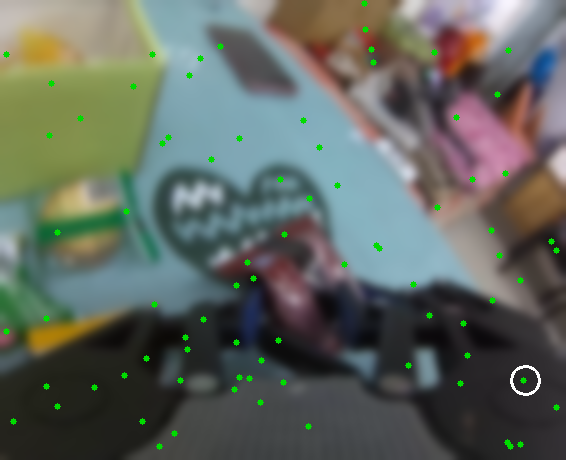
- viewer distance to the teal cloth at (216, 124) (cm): 28.6
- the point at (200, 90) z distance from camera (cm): 30.4
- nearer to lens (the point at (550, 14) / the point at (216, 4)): point at (216, 4)
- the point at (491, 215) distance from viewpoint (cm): 224.7
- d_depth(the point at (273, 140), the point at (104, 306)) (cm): 15.1
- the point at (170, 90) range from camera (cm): 28.3
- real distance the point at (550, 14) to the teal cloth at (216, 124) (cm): 282.5
